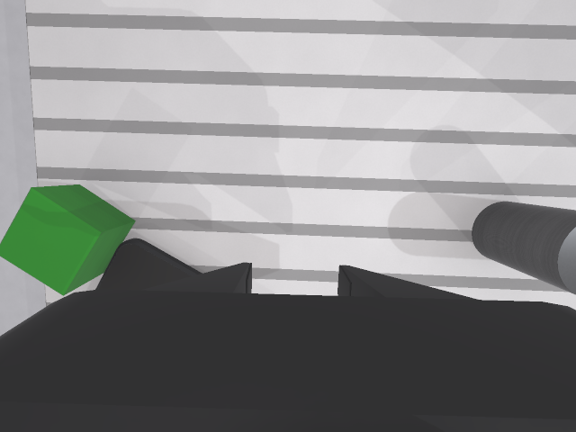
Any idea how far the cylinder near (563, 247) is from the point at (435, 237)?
6.1 cm

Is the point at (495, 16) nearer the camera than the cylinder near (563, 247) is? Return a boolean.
False

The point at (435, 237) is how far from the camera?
18.5 cm

